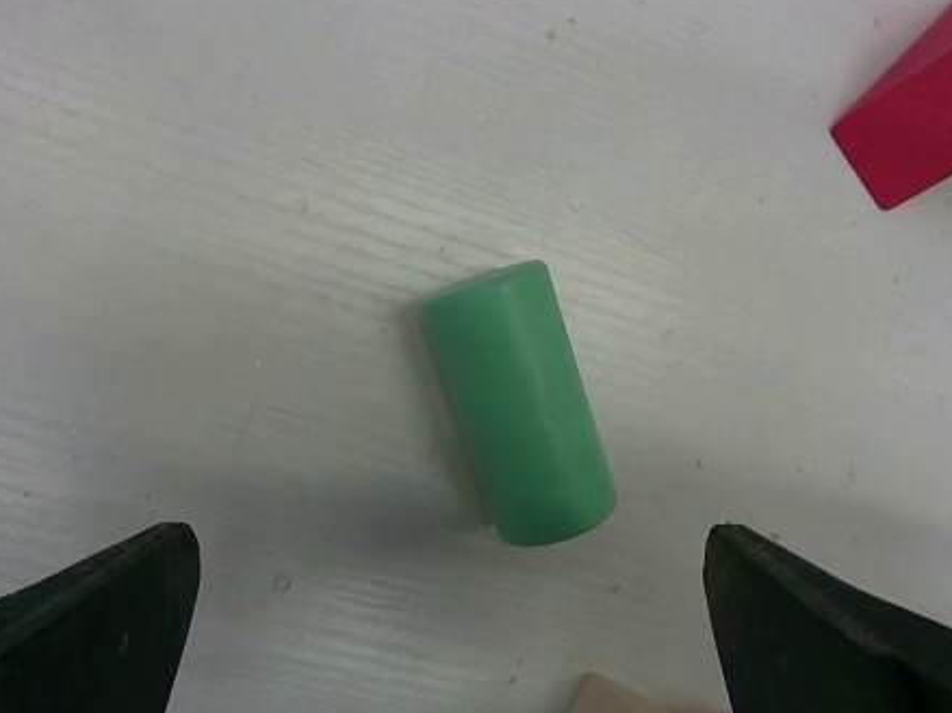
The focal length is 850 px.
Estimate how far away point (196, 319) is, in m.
0.180
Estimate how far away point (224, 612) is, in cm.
19.0
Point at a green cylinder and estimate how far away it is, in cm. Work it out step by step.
Location: (497, 330)
Opposite edges: (480, 276), (561, 541)
Size in pixels = √((561 - 480)² + (541 - 276)²) = 277 px
Actual size ≈ 5.9 cm
Depth = focal length · actual size / size in pixels = 850 · 5.9 / 277 = 18.1 cm
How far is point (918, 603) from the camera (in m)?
0.256
